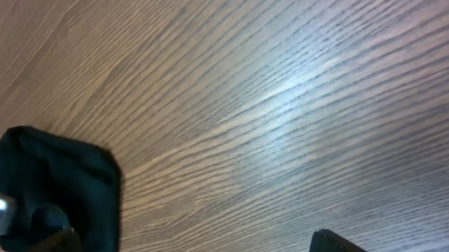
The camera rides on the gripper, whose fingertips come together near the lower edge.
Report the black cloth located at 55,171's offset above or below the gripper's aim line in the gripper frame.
down: 12.9 cm

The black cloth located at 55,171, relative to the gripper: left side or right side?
left

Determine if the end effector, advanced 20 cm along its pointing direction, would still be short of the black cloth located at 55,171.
yes

